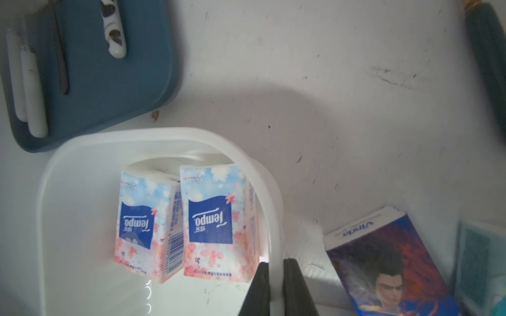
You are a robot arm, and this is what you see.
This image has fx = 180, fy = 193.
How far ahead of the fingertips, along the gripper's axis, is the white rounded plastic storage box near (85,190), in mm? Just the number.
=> 44
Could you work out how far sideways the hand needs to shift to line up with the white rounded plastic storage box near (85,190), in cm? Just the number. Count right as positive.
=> -13.3
